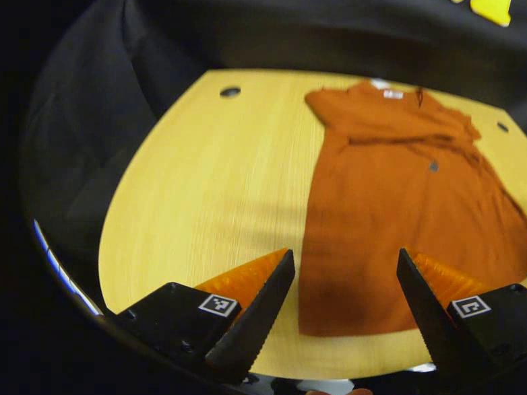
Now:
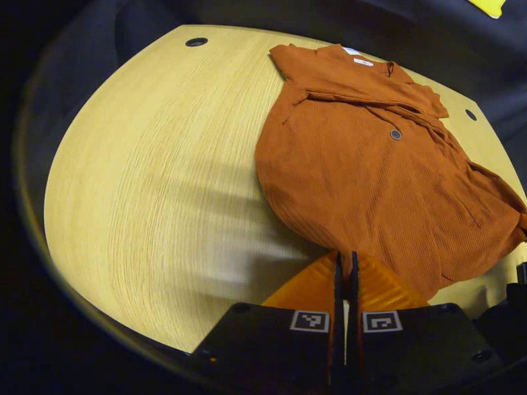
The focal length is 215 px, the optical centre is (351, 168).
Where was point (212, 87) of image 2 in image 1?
[259, 140]
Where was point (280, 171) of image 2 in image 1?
[345, 219]
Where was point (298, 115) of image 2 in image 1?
[344, 161]
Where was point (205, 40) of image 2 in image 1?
[238, 89]
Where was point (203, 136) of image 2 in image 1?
[264, 191]
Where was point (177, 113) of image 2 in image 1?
[231, 169]
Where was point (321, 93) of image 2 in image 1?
[361, 137]
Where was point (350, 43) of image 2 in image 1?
[376, 73]
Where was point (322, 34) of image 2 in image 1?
[348, 69]
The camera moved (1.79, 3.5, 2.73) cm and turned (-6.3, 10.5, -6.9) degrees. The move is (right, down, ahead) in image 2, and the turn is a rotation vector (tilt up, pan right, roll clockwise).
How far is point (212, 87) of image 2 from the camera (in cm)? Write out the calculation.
Same point in image 1: (259, 140)
Lens distortion: too large to triangulate
Depth by eye ≈ 26.8 cm
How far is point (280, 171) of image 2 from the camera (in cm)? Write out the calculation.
Same point in image 1: (345, 219)
Lens distortion: too large to triangulate
Depth by eye ≈ 23.4 cm
